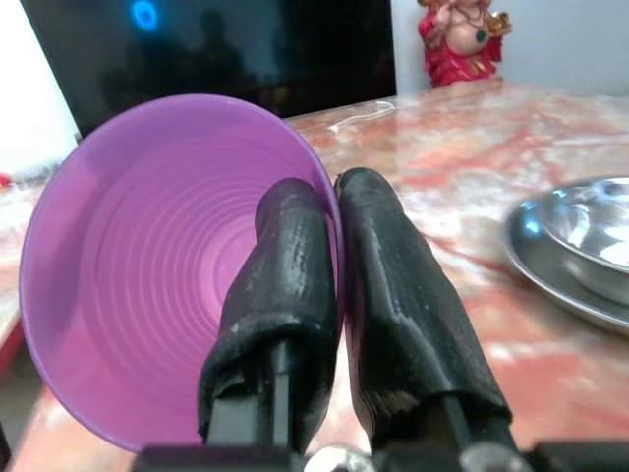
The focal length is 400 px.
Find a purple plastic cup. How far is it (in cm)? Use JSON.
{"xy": [141, 236], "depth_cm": 13.1}
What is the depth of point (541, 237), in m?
0.30
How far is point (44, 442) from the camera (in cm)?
25.0
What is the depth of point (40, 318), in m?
0.10
